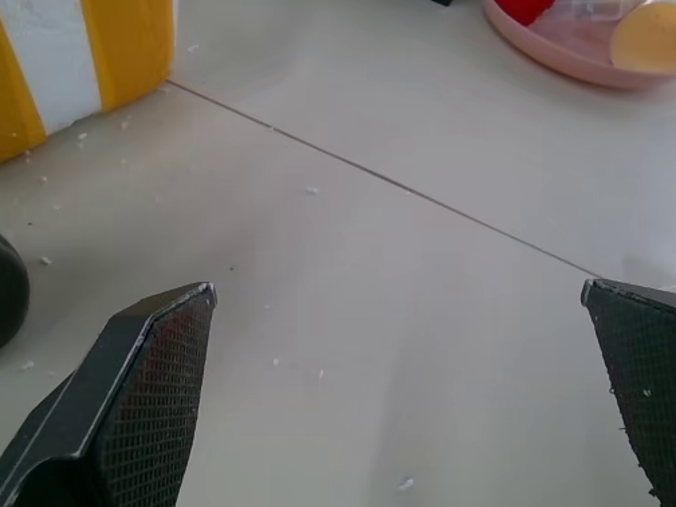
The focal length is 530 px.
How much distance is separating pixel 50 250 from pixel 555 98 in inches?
15.31

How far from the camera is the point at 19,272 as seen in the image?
207mm

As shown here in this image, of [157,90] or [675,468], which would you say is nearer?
[675,468]

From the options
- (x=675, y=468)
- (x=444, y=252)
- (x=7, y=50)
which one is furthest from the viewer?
(x=444, y=252)

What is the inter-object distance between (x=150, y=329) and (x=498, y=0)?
0.470 m

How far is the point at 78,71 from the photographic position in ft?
0.856

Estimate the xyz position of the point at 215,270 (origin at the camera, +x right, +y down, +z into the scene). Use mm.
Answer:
(-59, 8, 251)

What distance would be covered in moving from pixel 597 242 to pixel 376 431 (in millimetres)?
203

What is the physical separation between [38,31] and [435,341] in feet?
0.756

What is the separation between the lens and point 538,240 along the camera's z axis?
0.321 metres

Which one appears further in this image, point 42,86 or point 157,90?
point 157,90

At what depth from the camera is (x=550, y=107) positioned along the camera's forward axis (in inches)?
16.82

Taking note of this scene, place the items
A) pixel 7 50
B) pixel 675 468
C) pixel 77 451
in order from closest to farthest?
pixel 77 451
pixel 675 468
pixel 7 50

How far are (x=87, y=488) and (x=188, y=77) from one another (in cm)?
32.5

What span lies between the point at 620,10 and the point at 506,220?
0.835 feet

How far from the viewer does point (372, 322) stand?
25.3 centimetres

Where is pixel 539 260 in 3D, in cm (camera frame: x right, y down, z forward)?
(11.7, 0.5, 31.0)

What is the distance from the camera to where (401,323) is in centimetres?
25.6

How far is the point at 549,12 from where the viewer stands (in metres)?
0.462

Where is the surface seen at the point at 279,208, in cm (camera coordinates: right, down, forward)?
(-3.2, -2.4, 28.7)

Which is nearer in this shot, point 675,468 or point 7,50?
point 675,468

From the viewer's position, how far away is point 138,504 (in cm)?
6.4

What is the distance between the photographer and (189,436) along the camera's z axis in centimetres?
8.4
